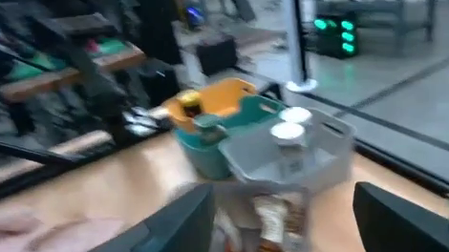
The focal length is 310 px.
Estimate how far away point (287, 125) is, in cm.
46.9
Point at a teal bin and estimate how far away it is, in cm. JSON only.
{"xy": [260, 109], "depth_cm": 69.0}
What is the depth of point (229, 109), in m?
0.85
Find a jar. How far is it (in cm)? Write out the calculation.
Position in the image: (288, 131)
Endpoints: (285, 122), (297, 172)
Span in pixels = √((297 − 285)² + (172 − 122)²) = 51 px
Physical span ≈ 8.0 cm
Depth = focal length × physical span / span in pixels = 310 × 8.0 / 51 = 48.6 cm
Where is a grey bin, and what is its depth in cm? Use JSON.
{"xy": [249, 149], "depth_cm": 57.2}
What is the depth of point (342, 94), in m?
2.72
